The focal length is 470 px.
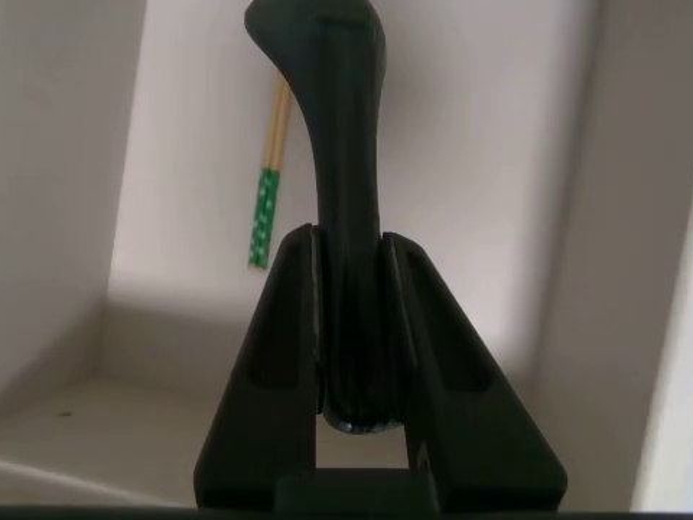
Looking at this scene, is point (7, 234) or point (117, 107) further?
point (117, 107)

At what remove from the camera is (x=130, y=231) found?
354 millimetres

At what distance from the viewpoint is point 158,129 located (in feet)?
1.139

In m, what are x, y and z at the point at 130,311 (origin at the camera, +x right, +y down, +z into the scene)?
(-0.170, 0.040, 0.358)

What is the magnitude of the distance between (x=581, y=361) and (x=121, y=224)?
32.7 cm

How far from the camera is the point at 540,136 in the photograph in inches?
13.45

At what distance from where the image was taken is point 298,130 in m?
0.341

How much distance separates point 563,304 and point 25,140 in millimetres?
331

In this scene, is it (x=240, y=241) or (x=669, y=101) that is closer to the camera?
(x=669, y=101)

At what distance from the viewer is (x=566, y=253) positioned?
314 mm

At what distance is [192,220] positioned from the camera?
0.350 m

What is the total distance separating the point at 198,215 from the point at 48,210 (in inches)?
4.07

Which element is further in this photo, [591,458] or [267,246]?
[267,246]

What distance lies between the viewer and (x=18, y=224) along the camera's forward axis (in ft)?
0.816

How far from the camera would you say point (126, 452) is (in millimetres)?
252

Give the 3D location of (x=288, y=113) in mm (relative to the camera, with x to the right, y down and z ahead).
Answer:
(-43, -106, 336)

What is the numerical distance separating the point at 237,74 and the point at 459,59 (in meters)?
0.164
